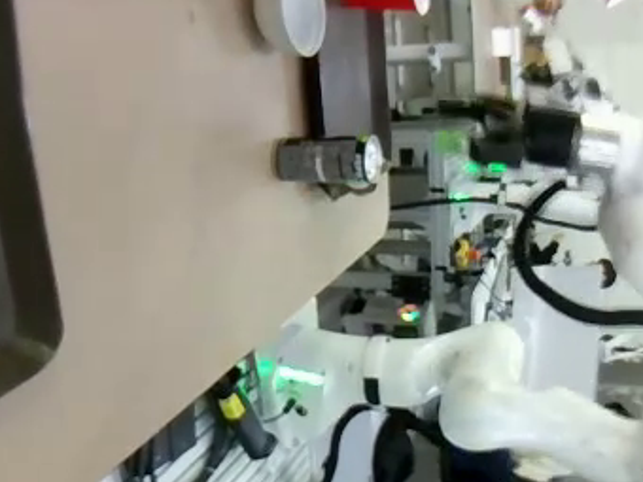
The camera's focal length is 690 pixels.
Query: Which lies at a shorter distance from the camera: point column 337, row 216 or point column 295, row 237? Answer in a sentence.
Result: Of point column 337, row 216 and point column 295, row 237, the shallower in depth is point column 295, row 237.
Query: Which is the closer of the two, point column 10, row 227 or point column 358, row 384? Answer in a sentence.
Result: In the depth comparison of point column 10, row 227 and point column 358, row 384, the closer one is point column 10, row 227.
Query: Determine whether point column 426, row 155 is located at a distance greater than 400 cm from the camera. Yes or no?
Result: no
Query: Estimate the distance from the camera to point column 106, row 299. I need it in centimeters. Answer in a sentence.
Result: As far as I can tell, point column 106, row 299 is 58.7 cm from the camera.
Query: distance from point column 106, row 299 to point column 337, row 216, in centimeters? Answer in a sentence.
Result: From point column 106, row 299 to point column 337, row 216 it is 62.3 cm.
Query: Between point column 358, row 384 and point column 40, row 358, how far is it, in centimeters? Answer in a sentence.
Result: Point column 358, row 384 lies at a distance from point column 40, row 358 of about 86.2 cm.
